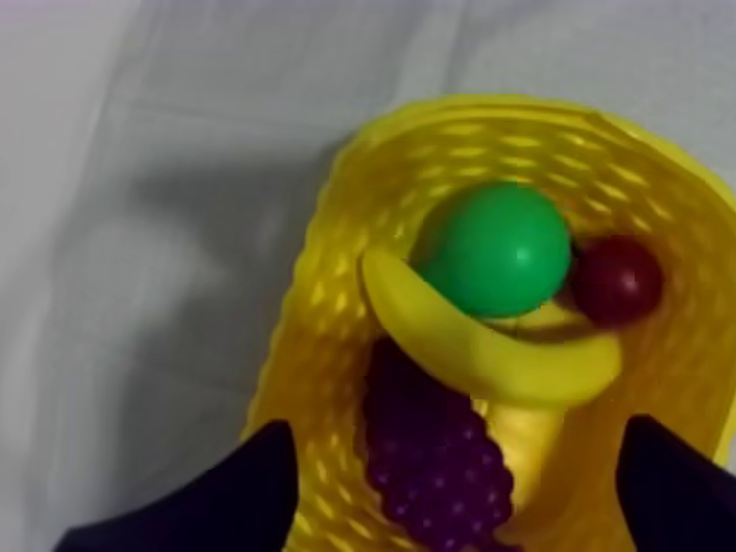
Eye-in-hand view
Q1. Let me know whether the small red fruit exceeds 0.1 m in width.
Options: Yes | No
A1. No

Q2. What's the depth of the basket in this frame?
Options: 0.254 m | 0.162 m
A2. 0.254 m

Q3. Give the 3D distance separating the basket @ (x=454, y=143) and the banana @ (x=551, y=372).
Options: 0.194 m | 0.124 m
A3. 0.124 m

